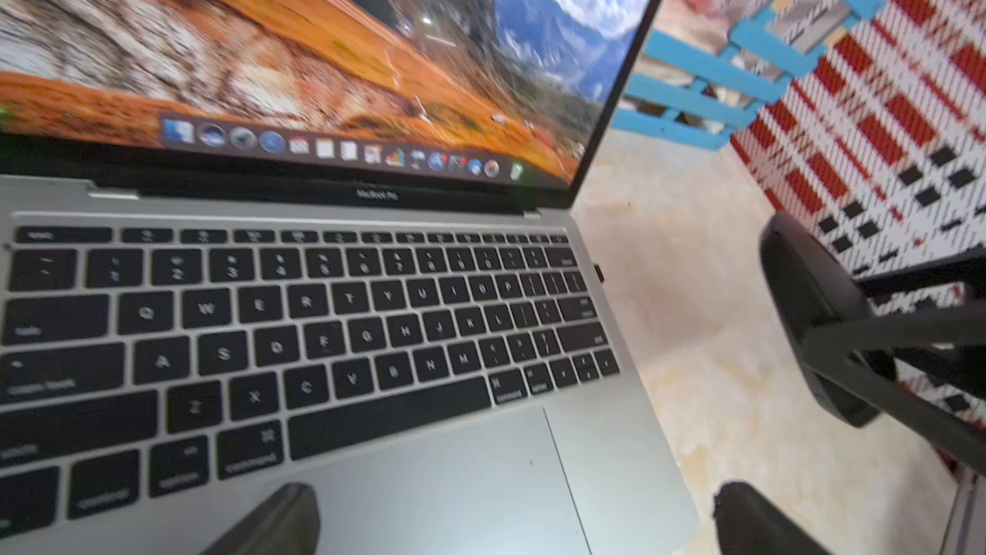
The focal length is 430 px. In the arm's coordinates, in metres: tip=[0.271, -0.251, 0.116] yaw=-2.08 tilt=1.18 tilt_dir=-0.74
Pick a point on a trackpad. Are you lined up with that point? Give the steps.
Trackpad: pixel (455, 504)
Going straight down, the gripper lands at: (383, 553)
Error right in the picture: about 0.029 m
Error up in the picture: about 0.018 m
Picture right, in the arm's axes = (cos(yaw), sin(yaw)) = (cos(-2.08), sin(-2.08)) = (-0.487, -0.873)
Picture up, in the arm's axes = (-sin(yaw), cos(yaw)) = (0.873, -0.487)
Move = error right * picture right + error up * picture up = 0.029 * (-0.487, -0.873) + 0.018 * (0.873, -0.487) = (0.002, -0.034) m
Goal = tip + move = (0.271, -0.251) + (0.002, -0.034) = (0.273, -0.285) m
Length of the move = sqrt(0.002^2 + (-0.034)^2) = 0.034 m
Lined up (within 0.02 m)? 0.034 >= 0.02, so no
